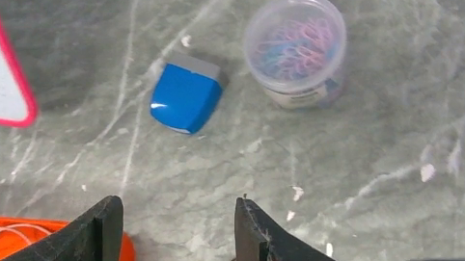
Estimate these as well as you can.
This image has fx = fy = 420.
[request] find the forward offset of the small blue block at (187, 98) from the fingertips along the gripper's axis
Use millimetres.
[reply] 139
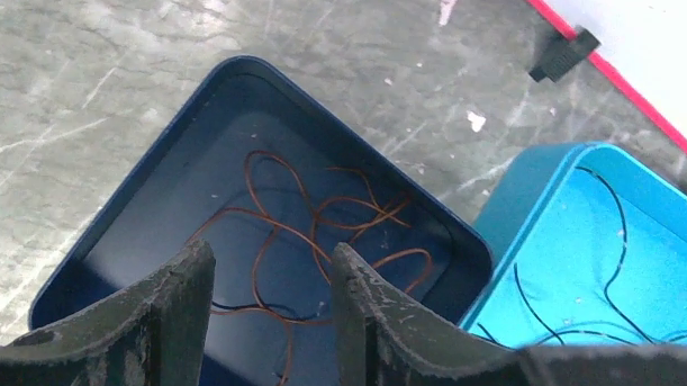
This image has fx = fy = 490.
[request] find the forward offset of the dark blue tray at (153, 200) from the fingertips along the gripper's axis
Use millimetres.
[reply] 100
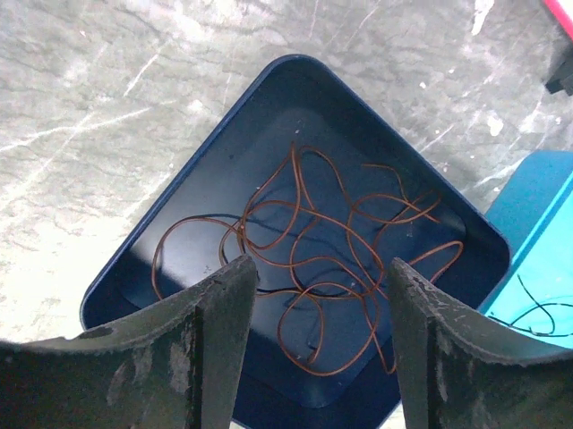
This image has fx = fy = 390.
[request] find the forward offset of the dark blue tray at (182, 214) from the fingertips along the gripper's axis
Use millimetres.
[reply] 73
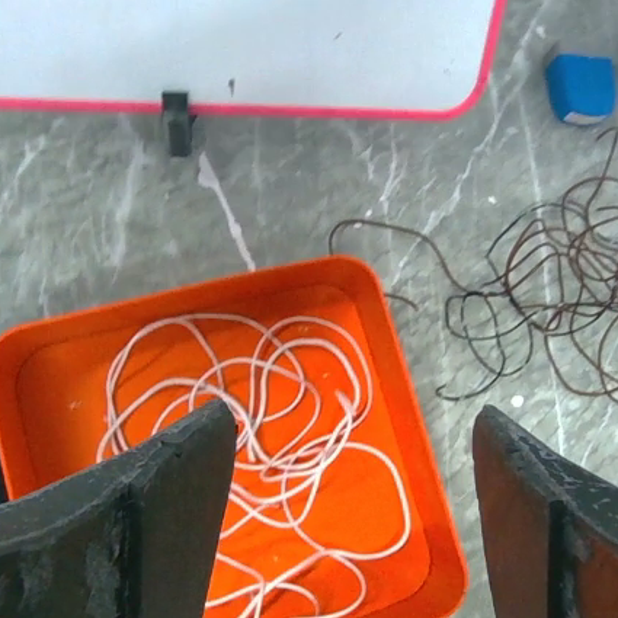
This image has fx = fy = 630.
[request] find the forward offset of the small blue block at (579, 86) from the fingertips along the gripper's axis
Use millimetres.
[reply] 317
